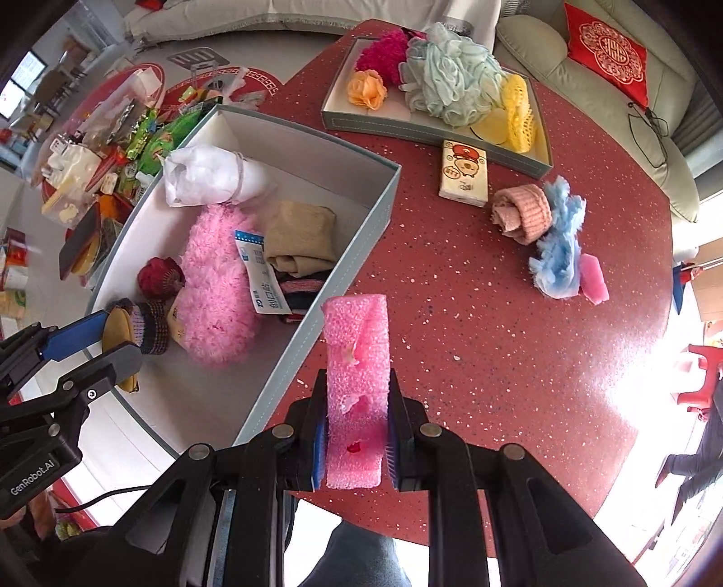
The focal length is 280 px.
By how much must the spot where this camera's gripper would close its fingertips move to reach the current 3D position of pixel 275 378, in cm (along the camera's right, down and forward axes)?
(-5.4, 1.1, 5.0)

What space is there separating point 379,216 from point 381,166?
0.040 metres

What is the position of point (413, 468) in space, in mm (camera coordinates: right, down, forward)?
(17, 45, 68)

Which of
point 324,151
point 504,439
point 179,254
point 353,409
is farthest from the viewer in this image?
point 179,254

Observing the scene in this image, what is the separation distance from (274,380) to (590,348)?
36.3cm

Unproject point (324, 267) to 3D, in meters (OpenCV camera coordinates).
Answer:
(-0.024, -0.033, 0.222)

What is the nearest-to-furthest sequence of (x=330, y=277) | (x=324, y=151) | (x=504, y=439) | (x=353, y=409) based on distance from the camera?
(x=353, y=409) → (x=330, y=277) → (x=324, y=151) → (x=504, y=439)

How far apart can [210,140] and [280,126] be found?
0.091 metres

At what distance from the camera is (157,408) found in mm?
204

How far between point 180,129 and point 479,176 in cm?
59.2

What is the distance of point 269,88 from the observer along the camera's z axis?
54.0 centimetres

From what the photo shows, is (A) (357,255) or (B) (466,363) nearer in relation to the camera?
(A) (357,255)

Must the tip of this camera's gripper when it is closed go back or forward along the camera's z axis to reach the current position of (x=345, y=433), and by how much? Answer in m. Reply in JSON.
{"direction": "back", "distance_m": 0.041}

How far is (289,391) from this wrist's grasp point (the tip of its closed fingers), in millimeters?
161

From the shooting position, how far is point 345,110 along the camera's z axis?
11.62 inches

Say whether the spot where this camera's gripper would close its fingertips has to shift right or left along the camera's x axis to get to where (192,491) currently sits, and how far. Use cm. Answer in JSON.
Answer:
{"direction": "left", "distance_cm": 4.2}

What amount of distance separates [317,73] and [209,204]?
0.293 meters

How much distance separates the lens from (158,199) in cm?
20.9

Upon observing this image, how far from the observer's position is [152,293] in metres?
0.233

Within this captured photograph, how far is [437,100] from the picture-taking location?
9.53 inches

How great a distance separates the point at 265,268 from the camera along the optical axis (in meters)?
0.232

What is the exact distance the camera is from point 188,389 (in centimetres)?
26.7

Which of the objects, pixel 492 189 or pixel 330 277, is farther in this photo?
pixel 492 189

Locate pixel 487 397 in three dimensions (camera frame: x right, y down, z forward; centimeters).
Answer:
(14.0, 9.4, 25.9)

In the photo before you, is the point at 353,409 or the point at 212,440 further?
the point at 212,440

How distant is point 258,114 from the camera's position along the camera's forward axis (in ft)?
0.640

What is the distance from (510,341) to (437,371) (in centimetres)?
8.9
